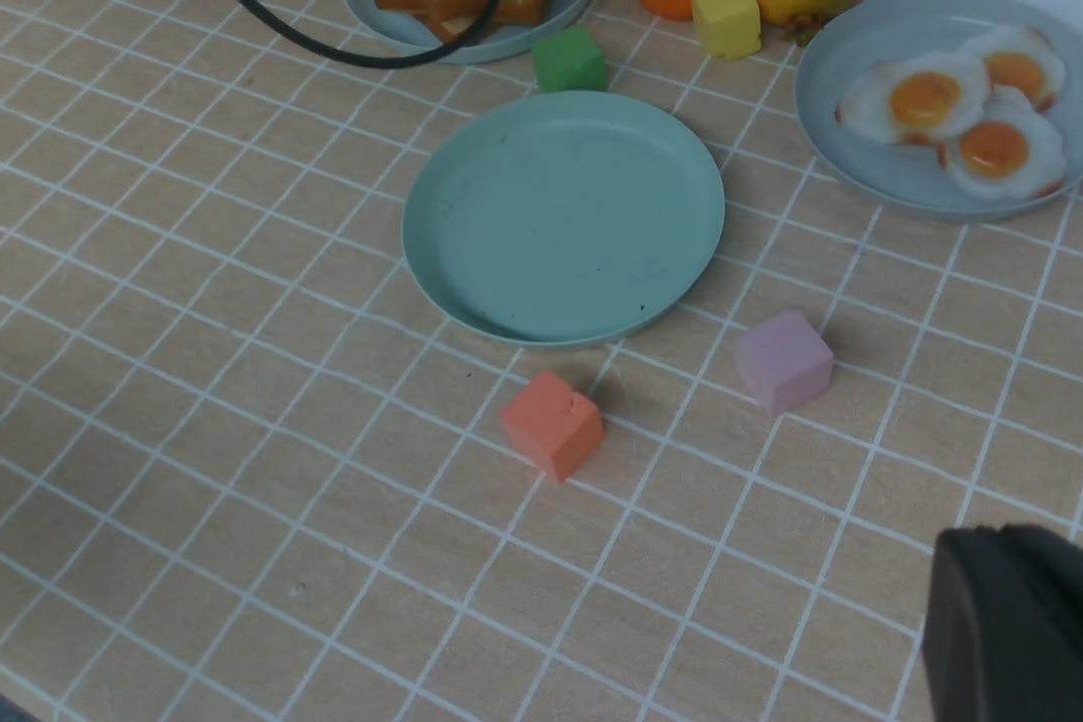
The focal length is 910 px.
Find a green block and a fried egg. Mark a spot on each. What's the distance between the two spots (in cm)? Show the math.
Green block: pixel (565, 53), depth ≈ 57.0 cm
Fried egg: pixel (913, 101), depth ≈ 54.8 cm
Difference across the image ≈ 21.3 cm
Depth difference = 57.0 - 54.8 = 2.2 cm
Straight-line distance = √(difference across the image² + depth difference²) = √(21.3² + 2.2²) = 21.4 cm
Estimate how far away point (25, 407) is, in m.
0.509
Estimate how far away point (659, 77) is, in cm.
60.3
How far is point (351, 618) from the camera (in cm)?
43.2
